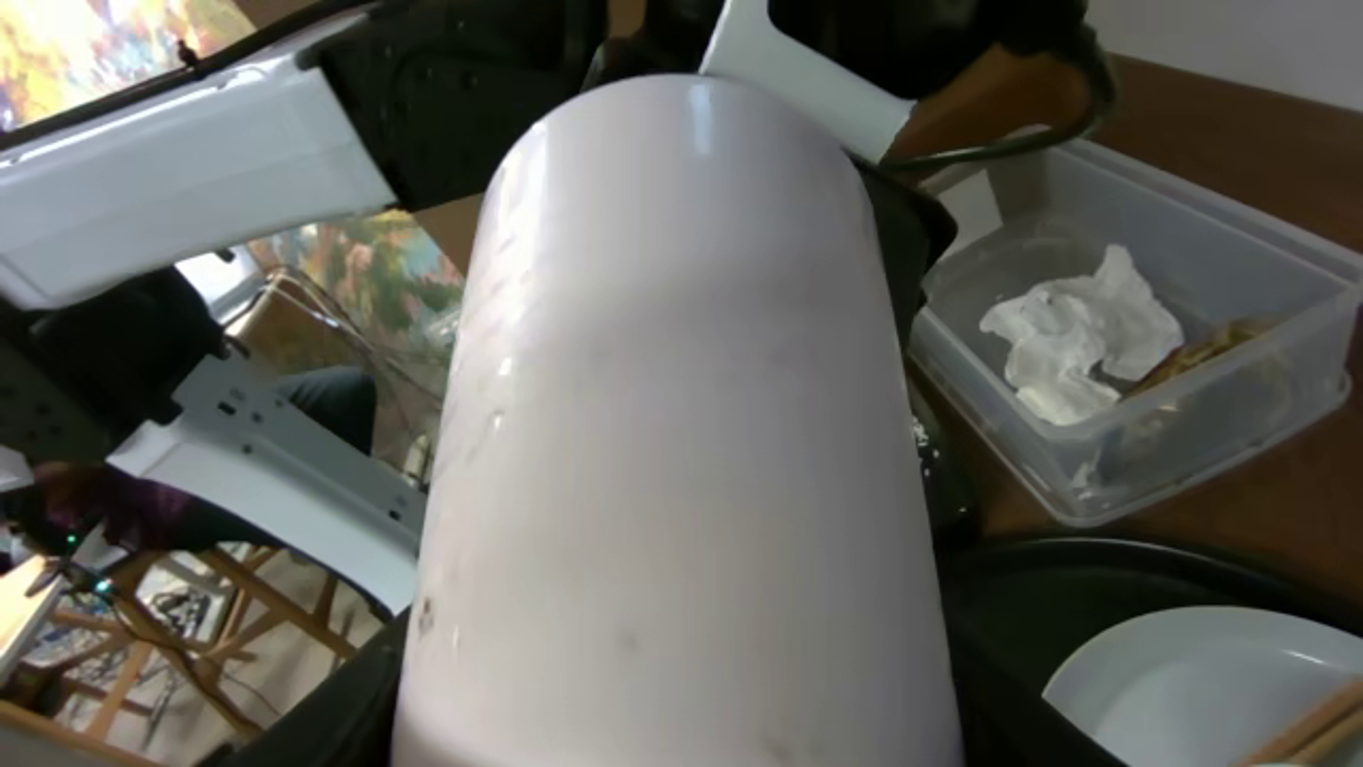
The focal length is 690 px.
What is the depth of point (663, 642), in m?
0.060
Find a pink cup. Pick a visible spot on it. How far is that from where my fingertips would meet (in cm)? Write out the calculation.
Where the fingertips would meet: at (673, 635), depth: about 9.5 cm
Pink cup: at (682, 427), depth: about 7.1 cm
Ahead = object depth - fingertip depth = 7.1 - 9.5 = -2.4 cm
Right of the fingertips: about 0.1 cm
Down from the fingertips: about -3.0 cm
Total distance = sqrt(ahead^2 + right^2 + down^2) = sqrt((-2.4)^2 + 0.1^2 + (-3.0)^2) = 3.8 cm
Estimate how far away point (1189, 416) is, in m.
0.393
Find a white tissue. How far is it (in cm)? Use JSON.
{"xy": [1076, 331], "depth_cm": 49.3}
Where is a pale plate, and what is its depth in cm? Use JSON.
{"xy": [1214, 682], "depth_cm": 34.8}
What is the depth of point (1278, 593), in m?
0.352
